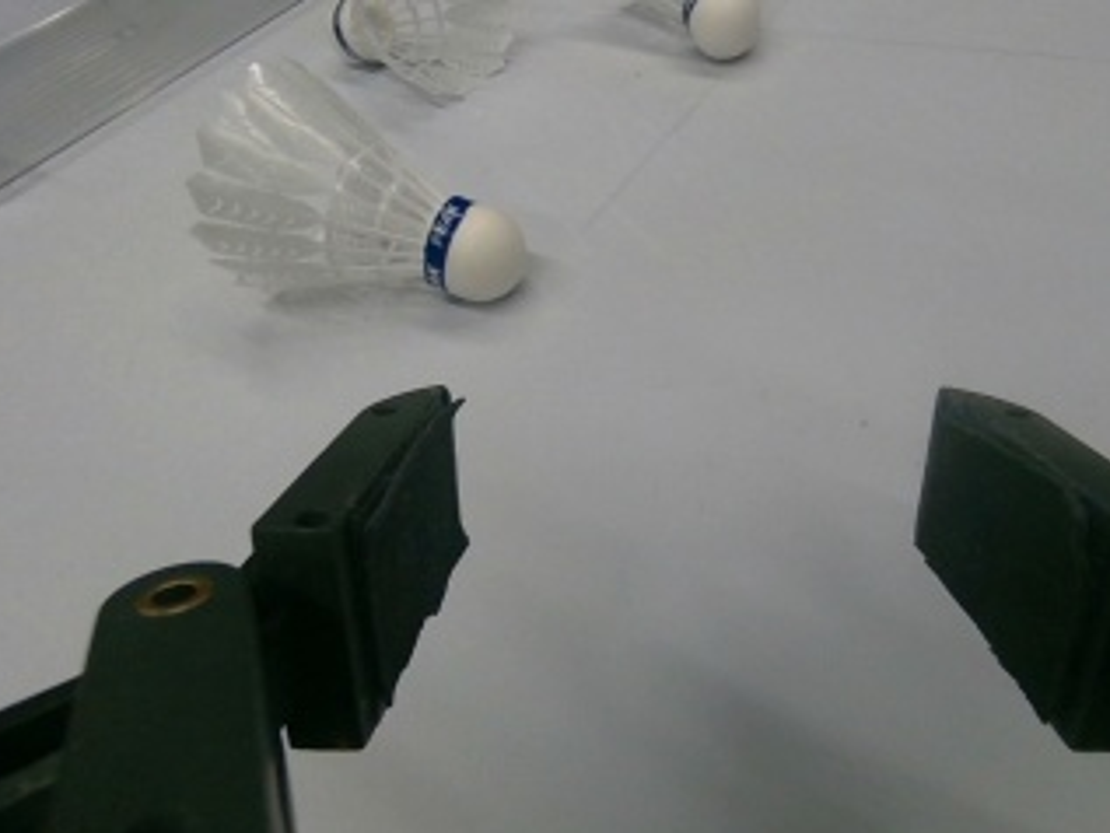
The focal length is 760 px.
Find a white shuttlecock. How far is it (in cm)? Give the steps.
Position in the image: (323, 215)
Edge pixels: (300, 288), (397, 155)
Size in pixels = sqrt((397 - 300)^2 + (288 - 155)^2) = 165 px
Real size: about 4.6 cm
Distance = focal length * real size / size in pixels = 760 * 4.6 / 165 = 21.2 cm
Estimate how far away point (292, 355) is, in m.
0.21
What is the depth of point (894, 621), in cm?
13.7
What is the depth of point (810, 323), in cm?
18.9
